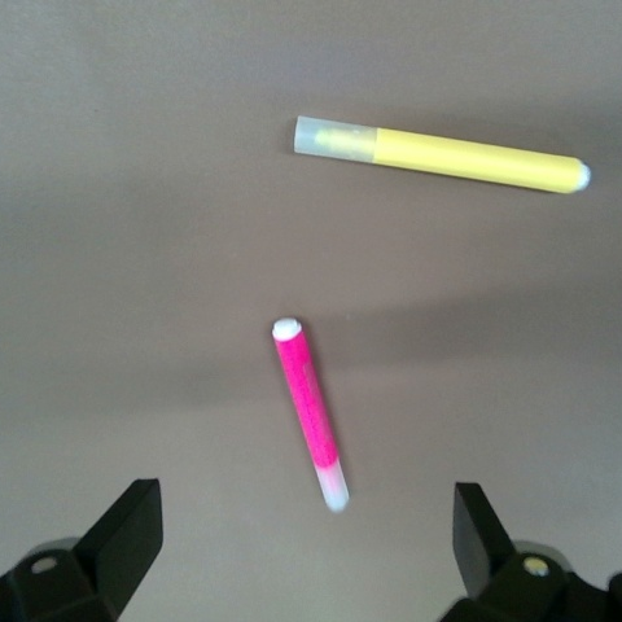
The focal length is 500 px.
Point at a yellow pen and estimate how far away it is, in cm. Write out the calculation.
Location: (319, 136)
Opposite edges: (296, 133), (588, 178)
Span in the image = sqrt((588 - 296)^2 + (178 - 133)^2) = 295 px
Actual span: about 13.2 cm
Distance from the camera = focal length * actual span / span in the image = 500 * 13.2 / 295 = 22.4 cm
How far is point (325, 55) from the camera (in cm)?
20.9
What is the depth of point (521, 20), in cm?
20.4
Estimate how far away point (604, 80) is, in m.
0.21
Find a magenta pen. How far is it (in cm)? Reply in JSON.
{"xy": [289, 340], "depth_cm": 25.7}
